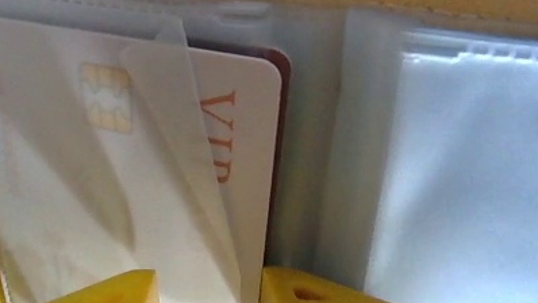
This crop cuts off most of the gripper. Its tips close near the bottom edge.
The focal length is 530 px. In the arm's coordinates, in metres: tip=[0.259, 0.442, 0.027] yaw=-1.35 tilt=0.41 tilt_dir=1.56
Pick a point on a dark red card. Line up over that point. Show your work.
Dark red card: at (281, 62)
Going straight down, the gripper lands at: (208, 294)
Gap right in the picture: about 0.011 m
Gap up in the picture: about 0.044 m
Picture right, in the arm's axes = (cos(yaw), sin(yaw)) = (cos(-1.35), sin(-1.35)) = (0.219, -0.976)
Picture up, in the arm's axes = (-sin(yaw), cos(yaw)) = (0.976, 0.219)
Move = gap right * picture right + gap up * picture up = 0.011 * (0.219, -0.976) + 0.044 * (0.976, 0.219) = (0.045, -0.001) m
Goal = tip + move = (0.259, 0.442) + (0.045, -0.001) = (0.304, 0.441) m
Length of the move = sqrt(0.045^2 + (-0.001)^2) = 0.045 m
Lined up before moving (within 0.02 m)? 0.045 >= 0.02, so no
